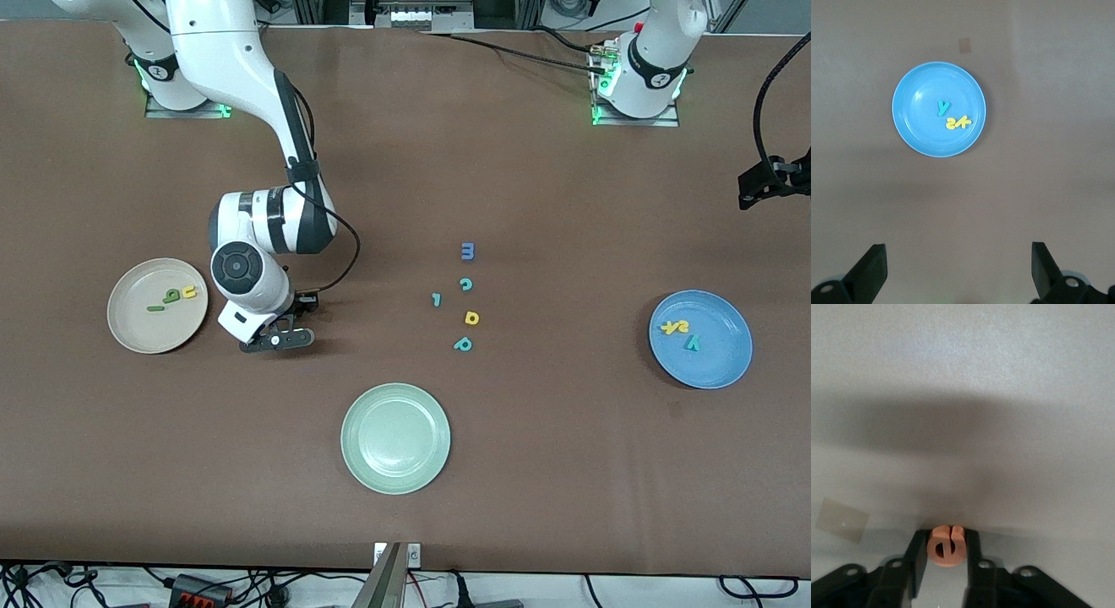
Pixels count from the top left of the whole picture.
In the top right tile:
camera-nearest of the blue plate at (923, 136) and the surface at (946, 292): the blue plate at (923, 136)
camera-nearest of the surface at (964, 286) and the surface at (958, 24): the surface at (958, 24)
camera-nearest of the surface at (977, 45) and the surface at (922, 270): the surface at (977, 45)
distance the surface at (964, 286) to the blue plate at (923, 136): 39.9 cm
